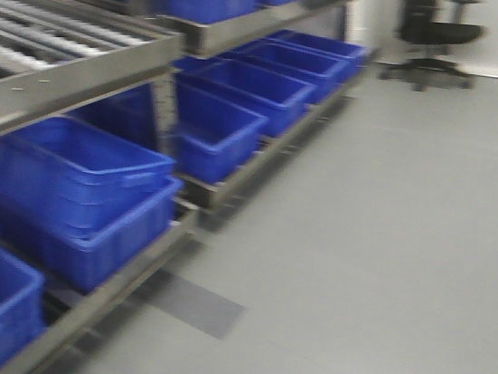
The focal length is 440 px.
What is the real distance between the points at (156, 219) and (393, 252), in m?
0.830
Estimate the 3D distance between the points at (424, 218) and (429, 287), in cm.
40.2
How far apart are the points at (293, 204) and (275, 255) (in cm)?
36.4
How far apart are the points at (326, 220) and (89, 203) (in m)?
0.975
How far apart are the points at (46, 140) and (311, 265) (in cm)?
93.6
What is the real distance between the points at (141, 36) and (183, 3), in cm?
17.1
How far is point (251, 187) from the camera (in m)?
1.985
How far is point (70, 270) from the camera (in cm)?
105.9
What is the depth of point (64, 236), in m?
1.011
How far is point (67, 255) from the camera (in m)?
1.034
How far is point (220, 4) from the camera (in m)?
1.391
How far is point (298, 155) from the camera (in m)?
2.232
